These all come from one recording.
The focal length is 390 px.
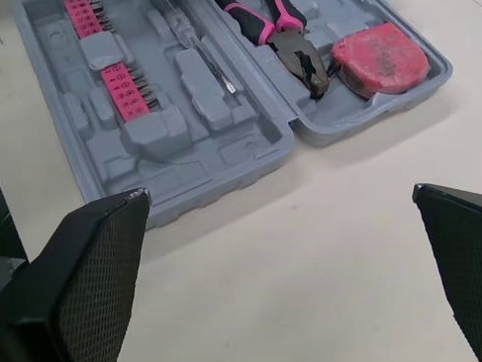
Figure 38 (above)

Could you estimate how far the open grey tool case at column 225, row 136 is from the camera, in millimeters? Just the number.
235
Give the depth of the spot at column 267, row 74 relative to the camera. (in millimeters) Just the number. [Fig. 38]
252
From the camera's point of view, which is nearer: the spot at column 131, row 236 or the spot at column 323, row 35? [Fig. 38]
spot at column 131, row 236
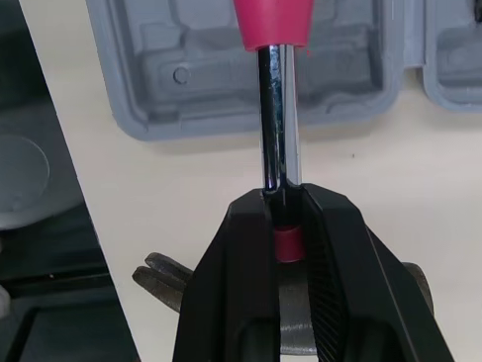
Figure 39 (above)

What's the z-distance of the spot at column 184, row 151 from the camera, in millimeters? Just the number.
192
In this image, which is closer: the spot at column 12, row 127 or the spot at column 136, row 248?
spot at column 136, row 248
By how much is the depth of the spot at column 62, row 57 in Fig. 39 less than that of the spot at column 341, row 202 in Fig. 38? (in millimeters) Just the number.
50
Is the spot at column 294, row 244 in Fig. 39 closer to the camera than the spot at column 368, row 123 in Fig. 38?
Yes.
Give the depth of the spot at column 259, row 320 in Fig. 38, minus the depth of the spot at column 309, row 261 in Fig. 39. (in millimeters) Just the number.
110
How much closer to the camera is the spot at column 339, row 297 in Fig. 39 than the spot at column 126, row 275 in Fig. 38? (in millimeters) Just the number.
24
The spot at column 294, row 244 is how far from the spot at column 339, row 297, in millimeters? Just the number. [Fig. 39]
35
